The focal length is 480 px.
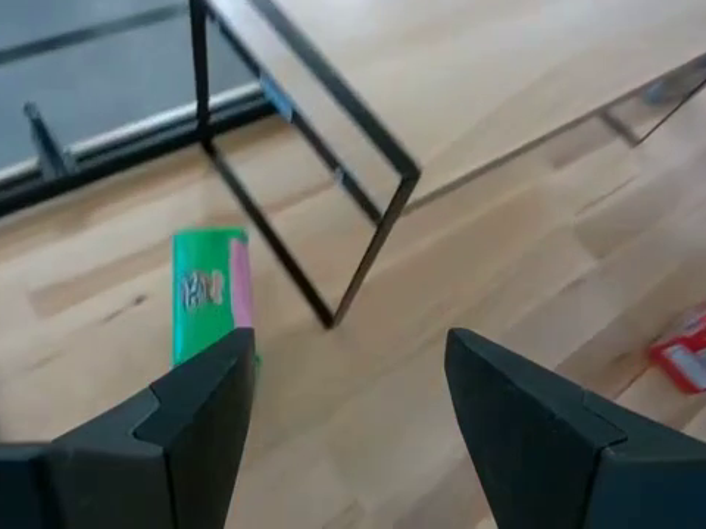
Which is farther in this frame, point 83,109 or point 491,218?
point 83,109

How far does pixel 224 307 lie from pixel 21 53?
6.016ft

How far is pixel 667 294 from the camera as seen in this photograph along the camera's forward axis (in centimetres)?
43.7

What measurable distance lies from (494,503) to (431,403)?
266 mm

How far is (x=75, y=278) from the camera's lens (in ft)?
1.087

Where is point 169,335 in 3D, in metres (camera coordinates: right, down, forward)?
(-0.130, 0.050, 0.327)

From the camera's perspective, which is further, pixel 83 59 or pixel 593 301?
pixel 83 59

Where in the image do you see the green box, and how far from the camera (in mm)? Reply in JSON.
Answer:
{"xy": [209, 296], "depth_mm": 214}

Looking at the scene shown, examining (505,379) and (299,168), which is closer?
(505,379)

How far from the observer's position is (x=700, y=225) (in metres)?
0.488

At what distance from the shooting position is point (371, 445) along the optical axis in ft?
1.055

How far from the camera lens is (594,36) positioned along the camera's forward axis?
13.34 inches

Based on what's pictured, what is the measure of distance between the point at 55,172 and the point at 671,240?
1.783 ft

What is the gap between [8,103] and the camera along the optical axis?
1.411 meters

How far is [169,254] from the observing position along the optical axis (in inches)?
13.99

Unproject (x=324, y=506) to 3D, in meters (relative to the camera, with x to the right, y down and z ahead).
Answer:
(-0.018, 0.153, 0.298)

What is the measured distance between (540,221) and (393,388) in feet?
0.713

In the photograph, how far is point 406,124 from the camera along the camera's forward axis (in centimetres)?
26.2
